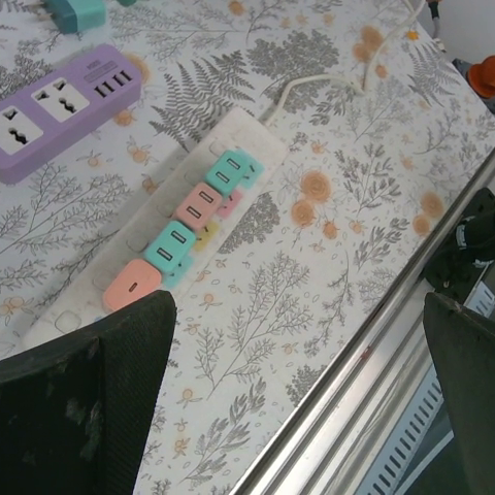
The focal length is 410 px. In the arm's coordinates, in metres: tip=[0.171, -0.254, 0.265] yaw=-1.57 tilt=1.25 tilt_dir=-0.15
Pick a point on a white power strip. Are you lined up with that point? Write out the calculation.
White power strip: pixel (76, 308)
Going straight down, the gripper lands at: (183, 355)
Offset right in the image ≈ -0.091 m
Offset up in the image ≈ 0.028 m
Image right, in the arm's axes = (cos(yaw), sin(yaw)) = (cos(-1.57), sin(-1.57)) = (0.001, -1.000)
Image up, in the arm's axes = (-sin(yaw), cos(yaw)) = (1.000, 0.001)
Move = offset right * image right + offset up * image up = -0.091 * (0.001, -1.000) + 0.028 * (1.000, 0.001) = (0.028, 0.091) m
Target = tip + move = (0.171, -0.254) + (0.028, 0.091) = (0.199, -0.163) m
Distance to move = sqrt(0.028^2 + 0.091^2) = 0.095 m
Lined up (within 0.02 m)? 0.095 >= 0.02, so no
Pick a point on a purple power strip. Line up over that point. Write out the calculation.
Purple power strip: pixel (26, 129)
Going straight down, the gripper lands at: (183, 355)
Offset right in the image ≈ -0.153 m
Offset up in the image ≈ 0.173 m
Image right, in the arm's axes = (cos(yaw), sin(yaw)) = (cos(-1.57), sin(-1.57)) = (0.001, -1.000)
Image up, in the arm's axes = (-sin(yaw), cos(yaw)) = (1.000, 0.001)
Move = offset right * image right + offset up * image up = -0.153 * (0.001, -1.000) + 0.173 * (1.000, 0.001) = (0.173, 0.153) m
Target = tip + move = (0.171, -0.254) + (0.173, 0.153) = (0.344, -0.101) m
Distance to move = sqrt(0.173^2 + 0.153^2) = 0.231 m
Lined up already (within 0.02 m)? 0.231 >= 0.02, so no
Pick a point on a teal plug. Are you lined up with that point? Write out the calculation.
Teal plug: pixel (74, 15)
Going straight down, the gripper lands at: (183, 355)
Offset right in the image ≈ -0.141 m
Offset up in the image ≈ 0.308 m
Image right, in the arm's axes = (cos(yaw), sin(yaw)) = (cos(-1.57), sin(-1.57)) = (0.001, -1.000)
Image up, in the arm's axes = (-sin(yaw), cos(yaw)) = (1.000, 0.001)
Move = offset right * image right + offset up * image up = -0.141 * (0.001, -1.000) + 0.308 * (1.000, 0.001) = (0.308, 0.141) m
Target = tip + move = (0.171, -0.254) + (0.308, 0.141) = (0.479, -0.113) m
Distance to move = sqrt(0.308^2 + 0.141^2) = 0.339 m
Lined up (within 0.02 m)? 0.339 >= 0.02, so no
